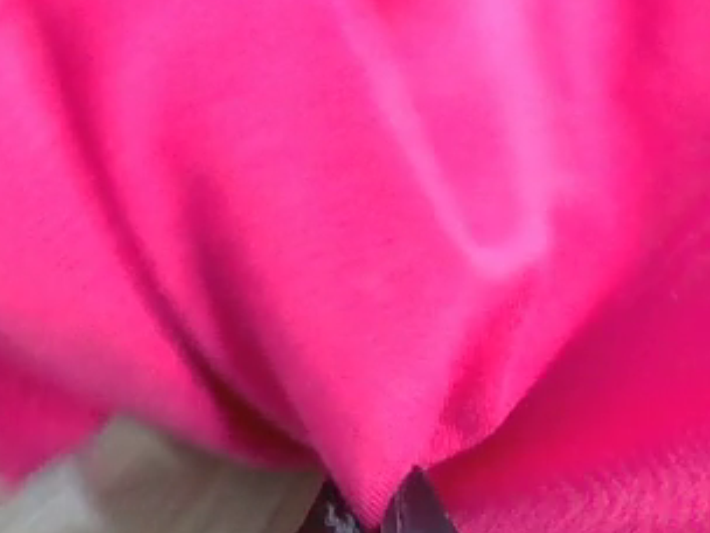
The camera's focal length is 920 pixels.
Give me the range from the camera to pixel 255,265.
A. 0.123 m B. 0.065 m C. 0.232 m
A
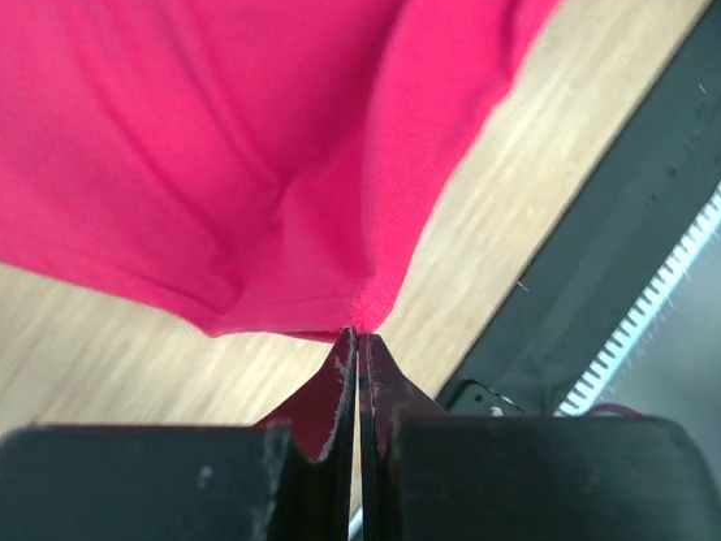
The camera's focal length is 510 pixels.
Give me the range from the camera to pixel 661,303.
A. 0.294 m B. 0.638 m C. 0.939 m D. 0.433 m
D
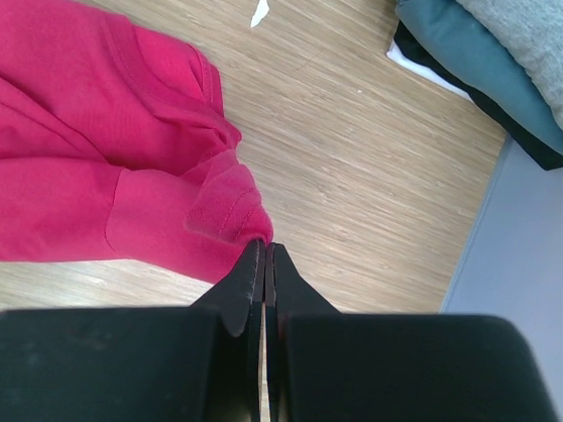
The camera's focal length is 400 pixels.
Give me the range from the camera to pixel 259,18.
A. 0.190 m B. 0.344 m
B
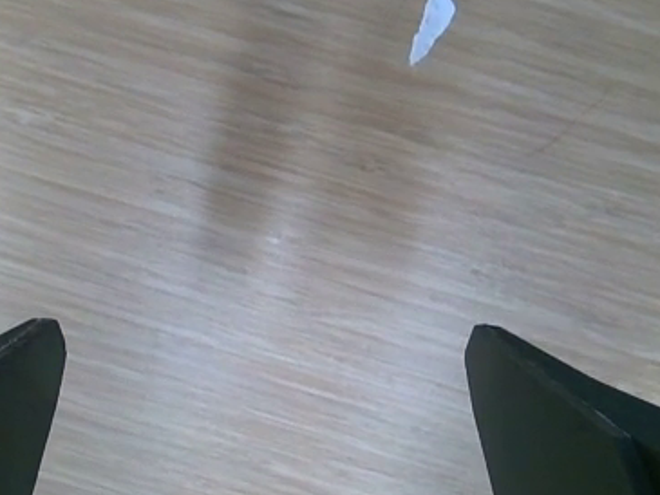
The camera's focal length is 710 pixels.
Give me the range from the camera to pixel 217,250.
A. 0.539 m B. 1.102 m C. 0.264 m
C
